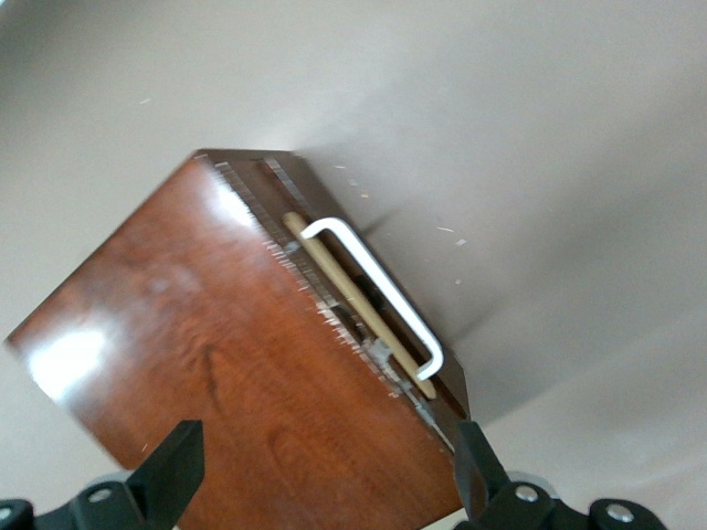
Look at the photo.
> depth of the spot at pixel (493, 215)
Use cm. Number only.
48
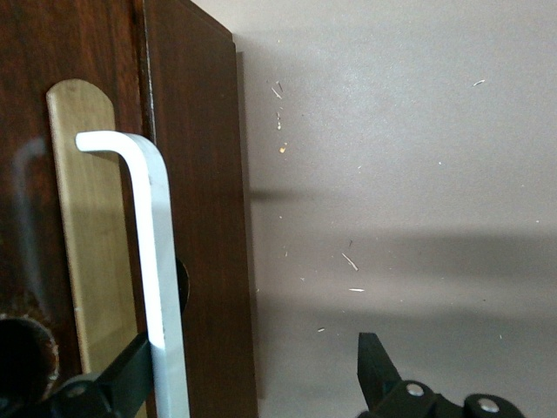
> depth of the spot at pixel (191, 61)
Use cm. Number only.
21
